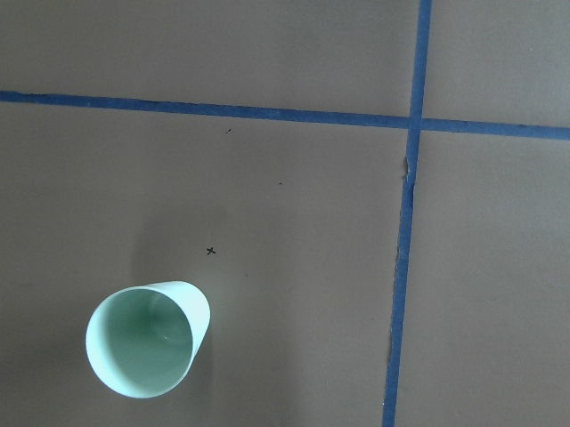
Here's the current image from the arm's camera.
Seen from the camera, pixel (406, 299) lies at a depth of 35.0 centimetres.
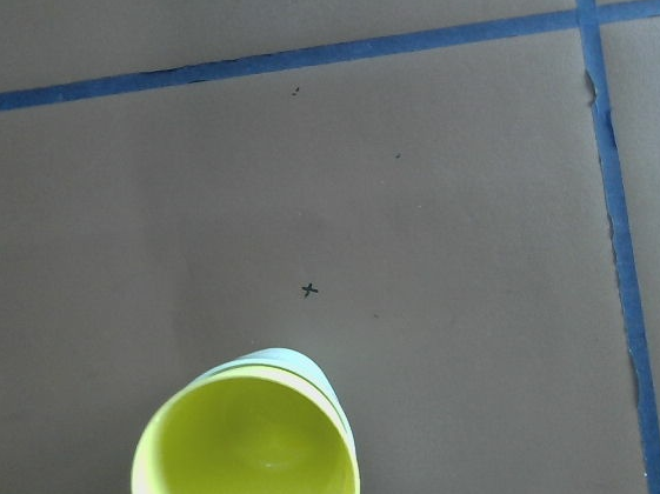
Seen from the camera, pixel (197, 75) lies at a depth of 29.0 centimetres.
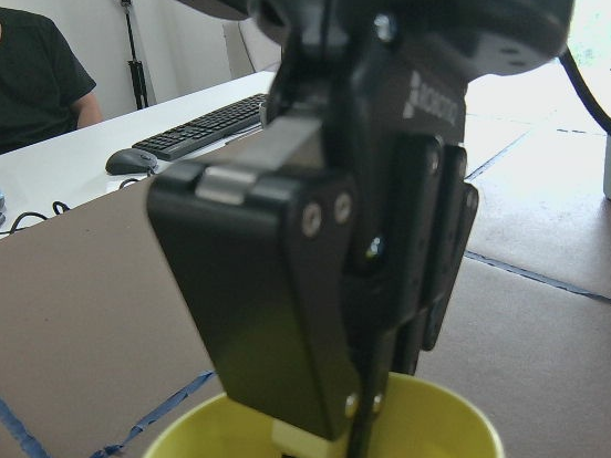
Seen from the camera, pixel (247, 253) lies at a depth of 9.7 centimetres.
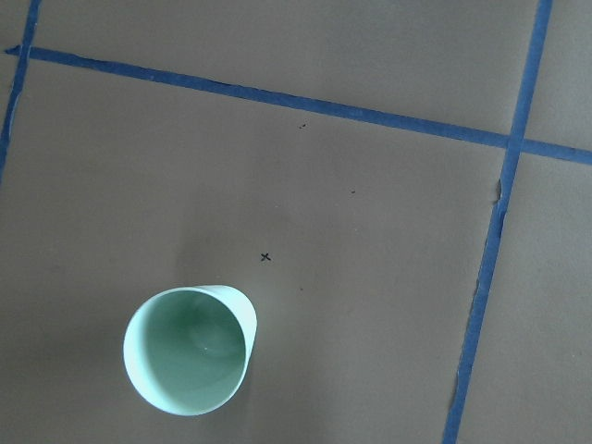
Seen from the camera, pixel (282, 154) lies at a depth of 33.5 centimetres.
